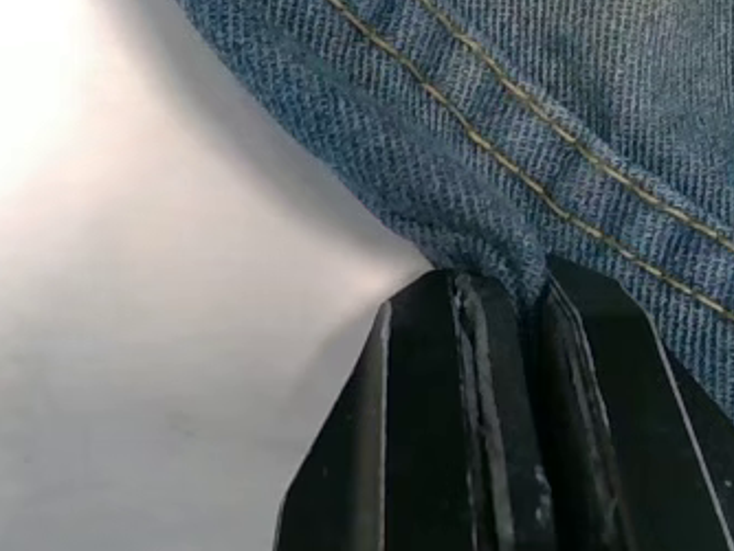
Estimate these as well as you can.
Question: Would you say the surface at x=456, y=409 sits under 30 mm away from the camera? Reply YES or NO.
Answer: NO.

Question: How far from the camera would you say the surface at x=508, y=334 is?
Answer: Approximately 77 mm.

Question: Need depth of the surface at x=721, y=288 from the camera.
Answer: Approximately 92 mm.

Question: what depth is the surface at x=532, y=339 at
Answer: Approximately 84 mm.

